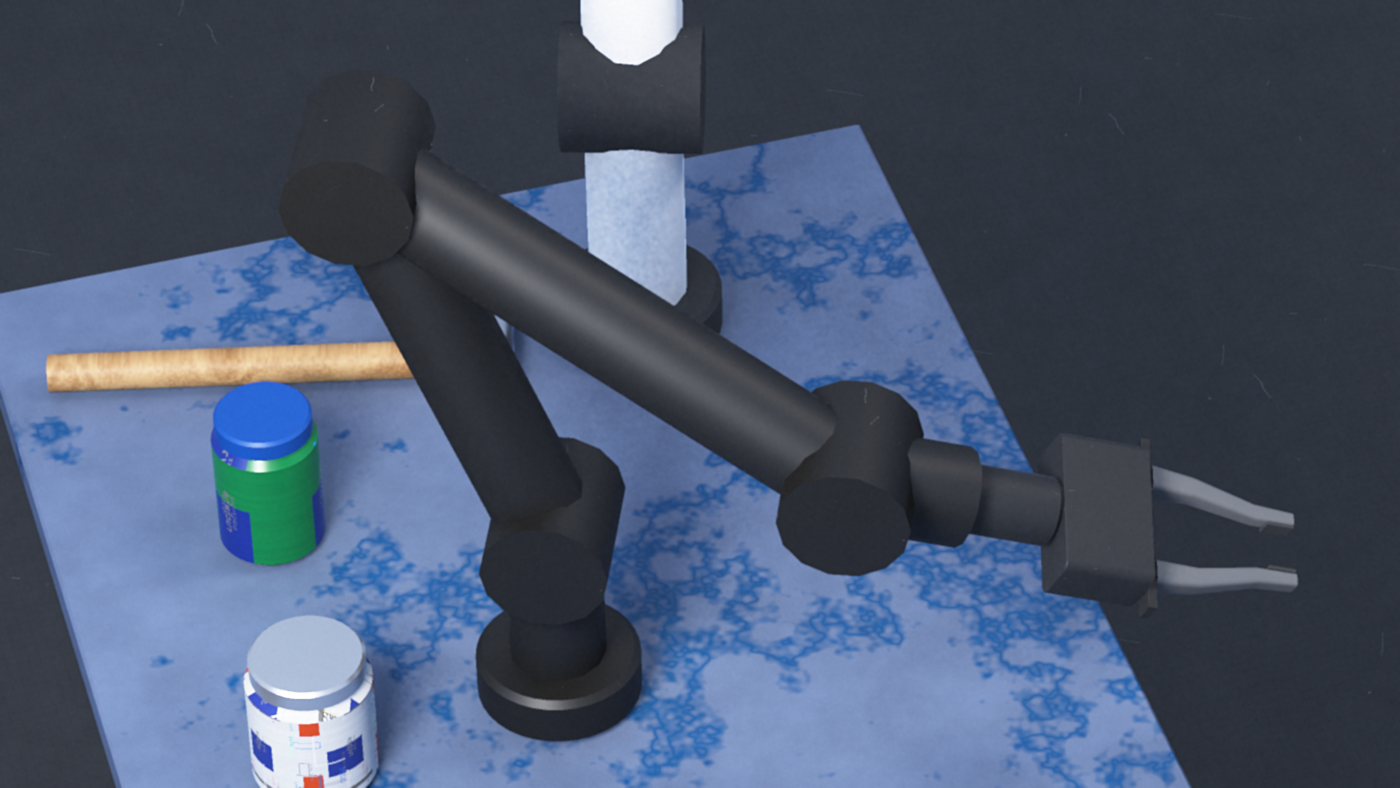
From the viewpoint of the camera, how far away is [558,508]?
3451 millimetres

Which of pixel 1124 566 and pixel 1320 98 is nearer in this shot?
pixel 1124 566

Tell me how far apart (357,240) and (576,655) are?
0.353 meters

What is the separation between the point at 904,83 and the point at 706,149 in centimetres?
19.8

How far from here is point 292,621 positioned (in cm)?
348.9

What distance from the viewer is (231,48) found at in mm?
5208

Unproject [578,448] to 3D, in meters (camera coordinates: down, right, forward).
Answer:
(0.033, -0.073, 3.493)

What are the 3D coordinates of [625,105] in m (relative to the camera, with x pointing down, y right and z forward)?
(-0.183, -0.047, 3.666)

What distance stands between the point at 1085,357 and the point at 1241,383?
0.133m

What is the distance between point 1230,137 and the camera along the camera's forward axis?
5.088 meters

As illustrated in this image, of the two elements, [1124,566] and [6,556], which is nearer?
[1124,566]

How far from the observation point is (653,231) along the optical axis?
12.289 feet

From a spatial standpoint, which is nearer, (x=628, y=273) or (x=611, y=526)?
(x=611, y=526)

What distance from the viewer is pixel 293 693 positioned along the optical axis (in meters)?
3.442

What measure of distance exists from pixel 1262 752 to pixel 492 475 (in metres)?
1.245

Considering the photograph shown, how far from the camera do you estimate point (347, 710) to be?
11.346ft

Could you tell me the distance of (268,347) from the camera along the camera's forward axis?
378.9cm
